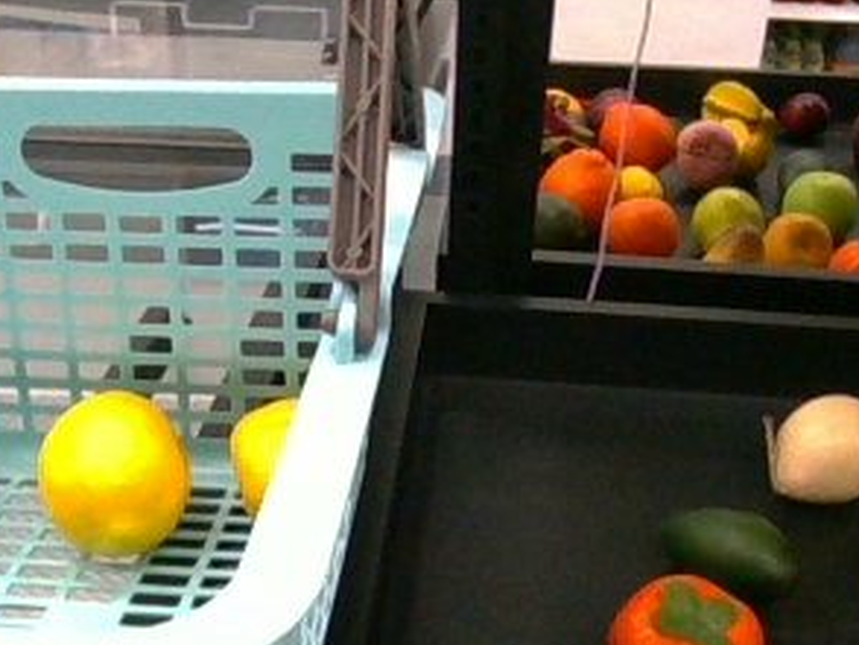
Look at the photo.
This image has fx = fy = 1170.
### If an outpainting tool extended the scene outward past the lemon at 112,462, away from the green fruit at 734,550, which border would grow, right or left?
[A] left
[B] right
[A]

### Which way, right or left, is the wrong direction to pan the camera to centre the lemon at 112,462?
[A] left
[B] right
[B]

